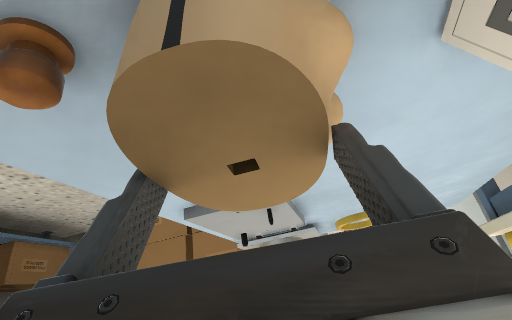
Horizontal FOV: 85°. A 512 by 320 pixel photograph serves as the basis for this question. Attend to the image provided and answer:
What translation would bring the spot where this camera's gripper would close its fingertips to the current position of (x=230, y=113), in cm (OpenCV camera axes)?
(-0.4, -1.7, -4.8)

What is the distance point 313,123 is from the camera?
0.121 m

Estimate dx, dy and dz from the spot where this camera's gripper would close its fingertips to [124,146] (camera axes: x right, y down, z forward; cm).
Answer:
(-4.6, -0.5, -4.1)

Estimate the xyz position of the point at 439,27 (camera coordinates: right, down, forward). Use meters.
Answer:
(0.134, -0.097, 0.204)

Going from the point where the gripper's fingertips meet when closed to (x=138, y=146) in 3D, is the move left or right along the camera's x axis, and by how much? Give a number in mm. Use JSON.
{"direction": "left", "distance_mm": 42}

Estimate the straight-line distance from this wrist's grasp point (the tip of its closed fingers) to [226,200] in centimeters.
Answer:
4.9

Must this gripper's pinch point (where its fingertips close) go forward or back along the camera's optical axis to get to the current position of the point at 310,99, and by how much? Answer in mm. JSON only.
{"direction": "back", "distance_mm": 47}

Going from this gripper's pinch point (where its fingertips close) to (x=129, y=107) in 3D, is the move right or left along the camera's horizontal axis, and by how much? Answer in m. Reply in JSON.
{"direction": "left", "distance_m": 0.036}

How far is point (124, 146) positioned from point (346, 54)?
0.101 metres

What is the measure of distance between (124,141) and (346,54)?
0.100 meters

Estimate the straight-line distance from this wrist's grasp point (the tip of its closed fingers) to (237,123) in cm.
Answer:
4.4

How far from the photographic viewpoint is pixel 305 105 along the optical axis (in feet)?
0.355

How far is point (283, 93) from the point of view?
0.099 meters

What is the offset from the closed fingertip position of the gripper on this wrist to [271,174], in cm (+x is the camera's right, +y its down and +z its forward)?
(1.5, 0.8, 1.1)

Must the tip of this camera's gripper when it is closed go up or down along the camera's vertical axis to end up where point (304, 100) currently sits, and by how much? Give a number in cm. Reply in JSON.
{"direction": "up", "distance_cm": 2.2}

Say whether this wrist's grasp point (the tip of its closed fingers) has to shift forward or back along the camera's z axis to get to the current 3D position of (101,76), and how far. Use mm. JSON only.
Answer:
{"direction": "forward", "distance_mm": 44}

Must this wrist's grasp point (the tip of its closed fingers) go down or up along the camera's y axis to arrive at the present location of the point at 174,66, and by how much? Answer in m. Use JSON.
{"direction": "up", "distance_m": 0.027}

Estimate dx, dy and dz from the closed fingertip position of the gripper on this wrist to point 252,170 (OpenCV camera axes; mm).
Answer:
(4, 6, 2)

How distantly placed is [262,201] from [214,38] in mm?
147

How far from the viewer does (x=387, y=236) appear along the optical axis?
2.38 inches
